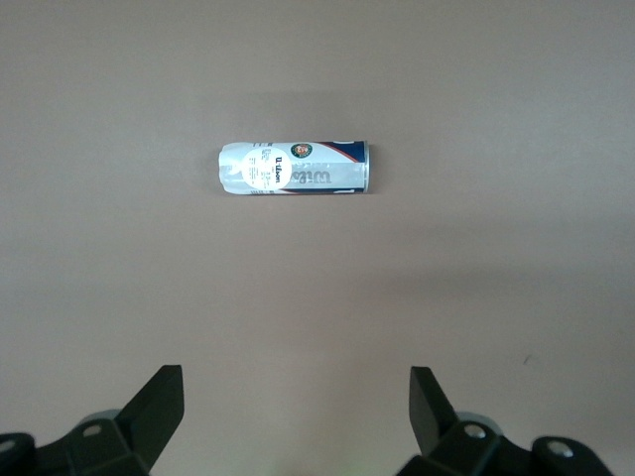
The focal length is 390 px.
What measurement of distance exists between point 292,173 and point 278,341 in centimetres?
28.8

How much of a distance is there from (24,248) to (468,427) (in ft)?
2.447

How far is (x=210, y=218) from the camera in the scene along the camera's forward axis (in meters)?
0.617

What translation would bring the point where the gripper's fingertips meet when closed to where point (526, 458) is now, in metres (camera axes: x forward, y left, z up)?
(-0.063, -0.065, 0.005)

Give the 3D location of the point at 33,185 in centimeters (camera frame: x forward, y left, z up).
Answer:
(61.3, 46.2, 9.1)

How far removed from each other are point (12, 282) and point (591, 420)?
101.2cm

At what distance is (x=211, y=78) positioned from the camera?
0.585 metres

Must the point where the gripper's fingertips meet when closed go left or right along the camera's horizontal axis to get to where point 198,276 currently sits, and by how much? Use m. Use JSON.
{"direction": "left", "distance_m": 0.190}

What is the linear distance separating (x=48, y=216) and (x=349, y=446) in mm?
640

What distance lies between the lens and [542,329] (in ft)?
2.081

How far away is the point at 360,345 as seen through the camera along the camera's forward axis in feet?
2.114

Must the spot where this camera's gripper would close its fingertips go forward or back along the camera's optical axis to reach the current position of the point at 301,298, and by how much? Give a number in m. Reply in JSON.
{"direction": "forward", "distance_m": 0.470}

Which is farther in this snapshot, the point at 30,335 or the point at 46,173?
the point at 30,335

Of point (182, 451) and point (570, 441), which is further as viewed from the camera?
point (182, 451)

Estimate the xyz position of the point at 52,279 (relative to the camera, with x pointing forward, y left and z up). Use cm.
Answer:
(63.6, 44.8, -6.2)

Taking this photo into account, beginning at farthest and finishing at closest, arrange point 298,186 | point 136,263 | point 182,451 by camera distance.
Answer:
point 182,451, point 136,263, point 298,186

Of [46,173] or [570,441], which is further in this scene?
[46,173]

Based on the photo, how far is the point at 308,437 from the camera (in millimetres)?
672

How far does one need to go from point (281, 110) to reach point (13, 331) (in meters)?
0.587

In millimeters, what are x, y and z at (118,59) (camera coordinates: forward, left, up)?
(582, 309, 280)

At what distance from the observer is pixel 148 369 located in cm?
65.8

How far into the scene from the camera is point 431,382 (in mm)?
137

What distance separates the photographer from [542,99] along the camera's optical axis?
58.0 centimetres

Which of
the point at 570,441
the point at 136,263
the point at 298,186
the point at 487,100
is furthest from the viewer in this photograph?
the point at 136,263

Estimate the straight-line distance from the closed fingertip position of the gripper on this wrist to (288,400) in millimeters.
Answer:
542

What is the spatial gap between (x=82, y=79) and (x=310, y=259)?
448 mm

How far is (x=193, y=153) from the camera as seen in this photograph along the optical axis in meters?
0.602
